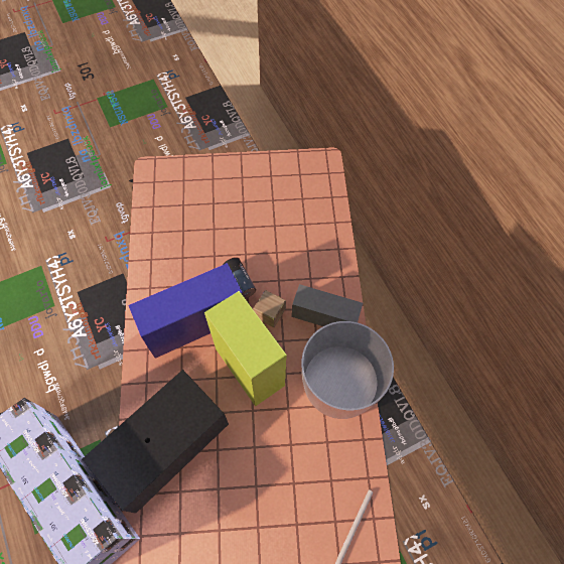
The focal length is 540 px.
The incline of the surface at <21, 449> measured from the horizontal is 0°.
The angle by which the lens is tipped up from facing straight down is 26°.
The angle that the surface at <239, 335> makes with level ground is 0°.
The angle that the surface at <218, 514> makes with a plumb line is 90°.
